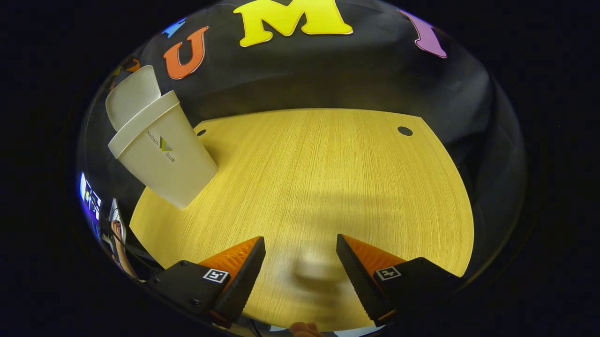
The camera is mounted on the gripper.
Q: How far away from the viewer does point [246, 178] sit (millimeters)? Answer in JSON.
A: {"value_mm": 349}
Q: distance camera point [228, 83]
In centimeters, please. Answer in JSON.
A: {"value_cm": 42.1}
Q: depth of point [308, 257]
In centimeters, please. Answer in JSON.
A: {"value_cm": 21.7}
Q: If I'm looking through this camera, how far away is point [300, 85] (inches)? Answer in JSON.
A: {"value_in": 16.7}
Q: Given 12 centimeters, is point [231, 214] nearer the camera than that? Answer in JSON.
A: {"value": false}
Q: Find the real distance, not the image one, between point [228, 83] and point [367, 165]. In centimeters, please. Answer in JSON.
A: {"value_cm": 57.8}
